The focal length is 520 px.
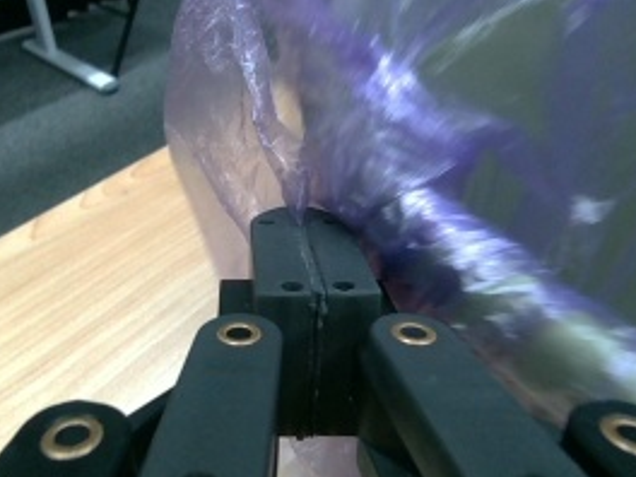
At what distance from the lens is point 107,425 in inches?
2.27

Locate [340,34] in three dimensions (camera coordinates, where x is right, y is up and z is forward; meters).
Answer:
(0.005, 0.045, 0.119)

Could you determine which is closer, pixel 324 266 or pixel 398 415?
pixel 398 415

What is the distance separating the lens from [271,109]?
119mm

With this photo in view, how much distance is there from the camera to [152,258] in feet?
1.085

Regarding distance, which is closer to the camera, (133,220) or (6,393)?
(6,393)

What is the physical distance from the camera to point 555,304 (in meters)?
0.091

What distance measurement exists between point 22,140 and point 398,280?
65.07 inches

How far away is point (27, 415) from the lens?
0.244 metres

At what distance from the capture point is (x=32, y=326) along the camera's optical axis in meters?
0.282

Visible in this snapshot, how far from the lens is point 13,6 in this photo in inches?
72.52

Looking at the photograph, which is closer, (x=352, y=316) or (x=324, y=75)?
(x=352, y=316)

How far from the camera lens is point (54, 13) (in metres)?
1.953

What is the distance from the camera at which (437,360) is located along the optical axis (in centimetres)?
7.2

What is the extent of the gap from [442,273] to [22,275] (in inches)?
11.57

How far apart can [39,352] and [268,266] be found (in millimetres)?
237

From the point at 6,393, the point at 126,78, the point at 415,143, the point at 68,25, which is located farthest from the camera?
the point at 68,25

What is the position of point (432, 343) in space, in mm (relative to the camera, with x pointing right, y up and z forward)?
(16, -15, 76)

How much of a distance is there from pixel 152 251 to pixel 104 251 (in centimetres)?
3.2

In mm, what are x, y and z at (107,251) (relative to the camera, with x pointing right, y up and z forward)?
(-139, -9, 329)

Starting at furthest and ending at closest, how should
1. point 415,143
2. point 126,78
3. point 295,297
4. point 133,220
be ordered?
point 126,78, point 133,220, point 415,143, point 295,297

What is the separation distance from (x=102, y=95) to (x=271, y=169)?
178.0 centimetres
